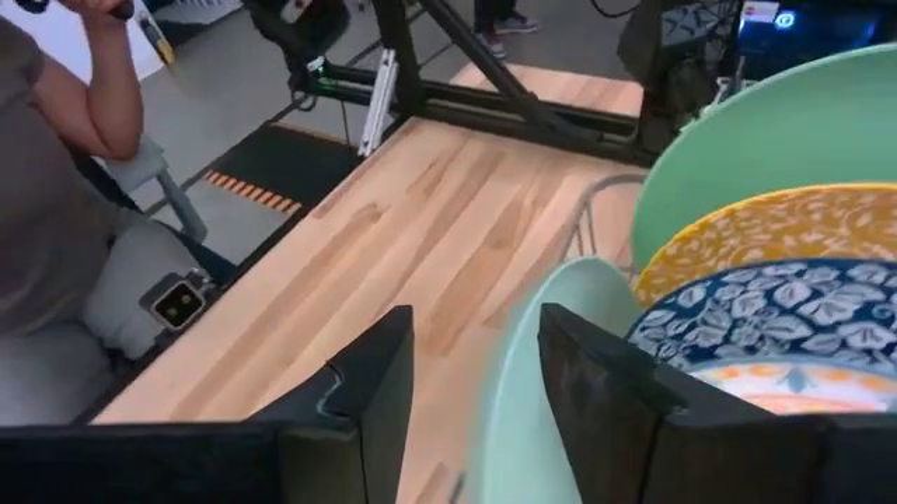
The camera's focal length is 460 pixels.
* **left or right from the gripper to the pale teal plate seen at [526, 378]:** Right.
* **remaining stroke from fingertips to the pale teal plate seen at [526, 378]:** 7.8 centimetres.
